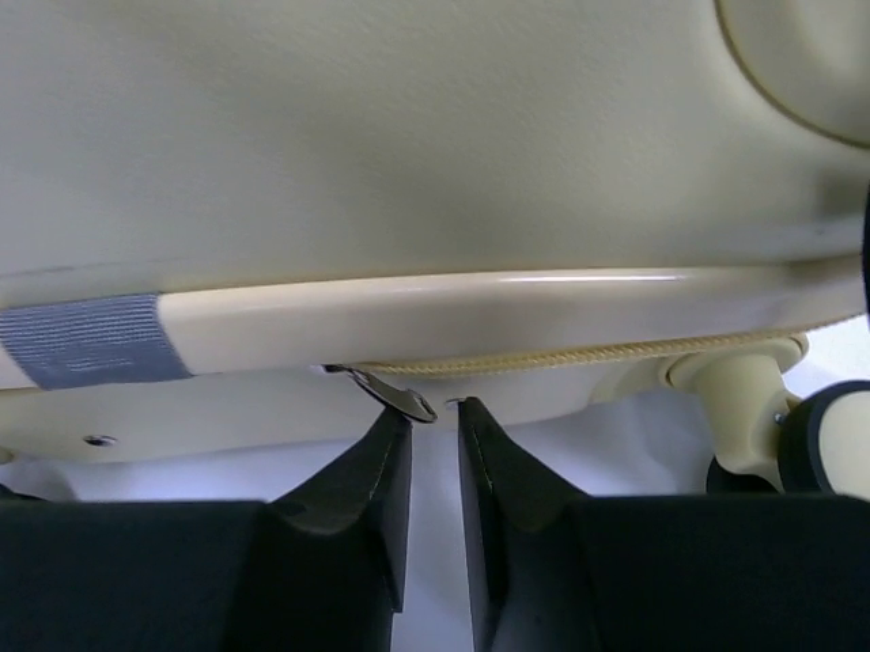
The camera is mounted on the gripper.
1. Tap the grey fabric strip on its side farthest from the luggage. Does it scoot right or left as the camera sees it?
Right
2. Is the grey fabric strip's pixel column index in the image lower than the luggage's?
Yes
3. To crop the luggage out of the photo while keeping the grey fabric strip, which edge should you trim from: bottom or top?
Top
